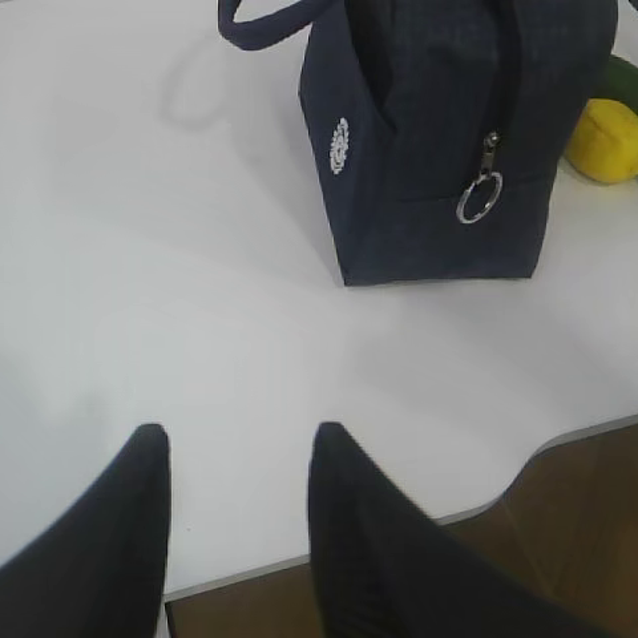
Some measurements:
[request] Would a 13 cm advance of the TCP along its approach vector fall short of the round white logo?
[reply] Yes.
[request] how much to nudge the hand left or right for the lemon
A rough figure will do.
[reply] Right: 25 cm.
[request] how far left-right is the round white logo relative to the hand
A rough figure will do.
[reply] Right: 7 cm.
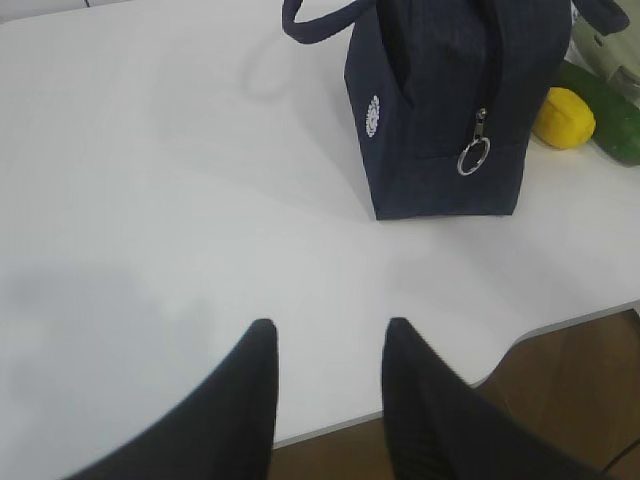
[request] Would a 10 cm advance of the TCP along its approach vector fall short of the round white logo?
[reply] Yes.
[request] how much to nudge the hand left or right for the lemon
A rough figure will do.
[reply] Right: 22 cm.
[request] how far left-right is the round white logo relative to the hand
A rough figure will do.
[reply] Right: 4 cm.
